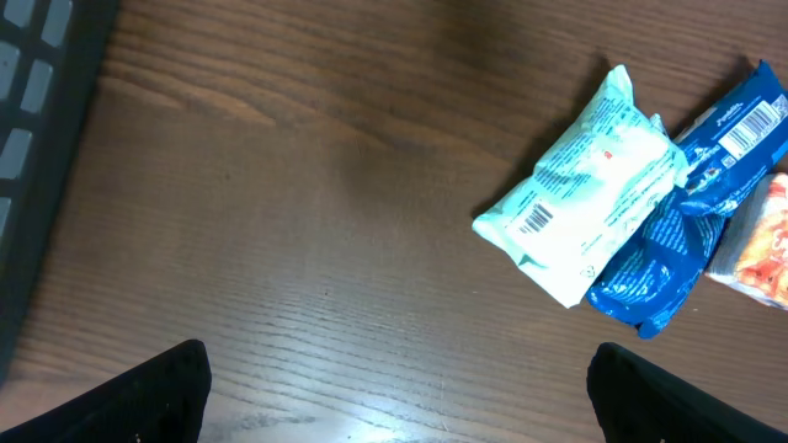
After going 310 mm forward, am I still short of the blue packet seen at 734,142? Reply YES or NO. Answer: NO
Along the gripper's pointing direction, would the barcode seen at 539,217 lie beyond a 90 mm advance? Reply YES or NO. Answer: YES
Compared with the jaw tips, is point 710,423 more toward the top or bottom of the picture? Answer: bottom
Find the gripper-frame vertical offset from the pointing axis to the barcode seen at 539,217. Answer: 31 mm down
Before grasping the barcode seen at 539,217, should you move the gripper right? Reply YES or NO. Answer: YES
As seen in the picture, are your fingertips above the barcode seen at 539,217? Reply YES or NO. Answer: NO
